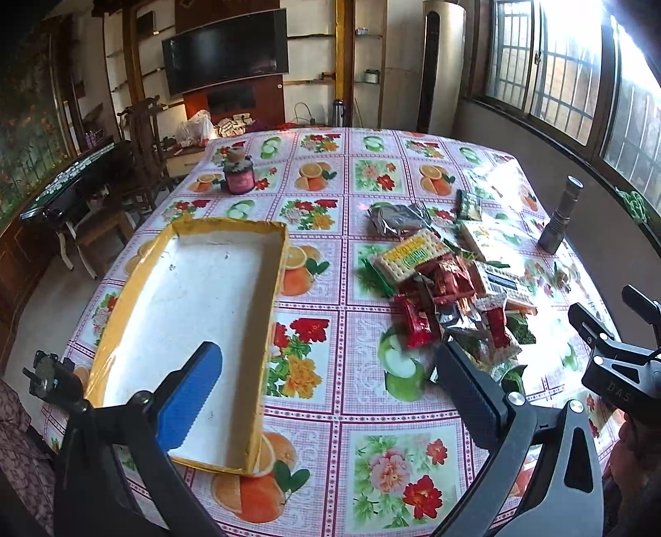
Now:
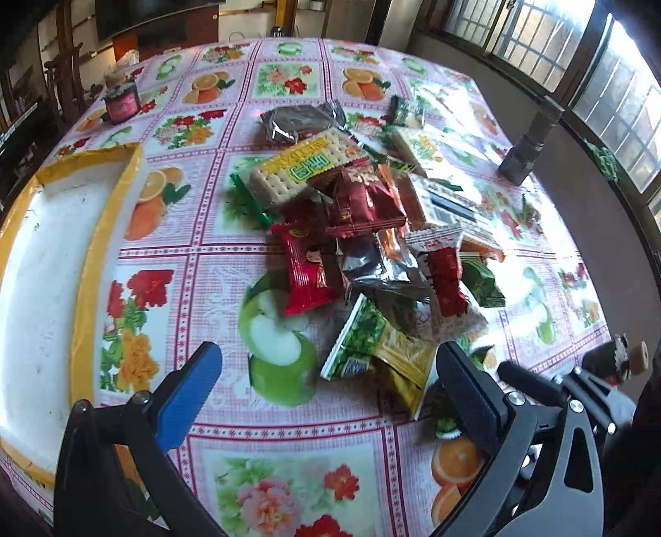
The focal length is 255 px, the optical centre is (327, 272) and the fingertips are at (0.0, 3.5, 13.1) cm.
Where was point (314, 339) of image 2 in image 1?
[423, 363]
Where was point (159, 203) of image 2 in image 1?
[305, 272]
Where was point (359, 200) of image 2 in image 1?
[449, 281]
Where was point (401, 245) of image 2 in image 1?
[471, 308]
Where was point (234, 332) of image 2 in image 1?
[376, 358]
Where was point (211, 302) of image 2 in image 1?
[359, 340]
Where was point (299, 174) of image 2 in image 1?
[409, 263]
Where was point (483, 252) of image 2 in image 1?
[522, 310]
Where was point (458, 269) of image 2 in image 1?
[504, 320]
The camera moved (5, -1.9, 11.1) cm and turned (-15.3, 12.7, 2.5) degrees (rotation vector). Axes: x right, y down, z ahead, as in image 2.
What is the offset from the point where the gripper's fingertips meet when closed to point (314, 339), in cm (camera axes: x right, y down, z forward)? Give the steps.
Same point in image 1: (423, 363)
Lens distortion: too large to triangulate
Estimated depth ≈ 15.0 cm
Right of the camera = (x - centre x) · depth / focal length = (314 - 327) · 15.0 / 255 = -0.8 cm
Down from the camera = (y - centre y) · depth / focal length = (339 - 272) · 15.0 / 255 = 3.9 cm
From the fingertips = (right, down, depth) - fingertips = (-0.8, 3.9, 15.0) - (0.0, 3.5, 13.1) = (-0.8, 0.4, 1.9) cm
If I closed now, would that point be between the fingertips? no
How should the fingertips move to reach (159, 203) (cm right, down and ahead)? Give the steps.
Same point in image 1: (305, 272)
Lens distortion: too large to triangulate
Estimated depth ≈ 18.1 cm
Right of the camera ≈ -14.7 cm
Down from the camera ≈ -6.0 cm
From the fingertips = (right, down, depth) - fingertips = (-14.7, -6.0, 18.1) - (0.0, 3.5, 13.1) = (-14.7, -9.5, 5.0) cm
If I closed now, would that point be between the fingertips? no
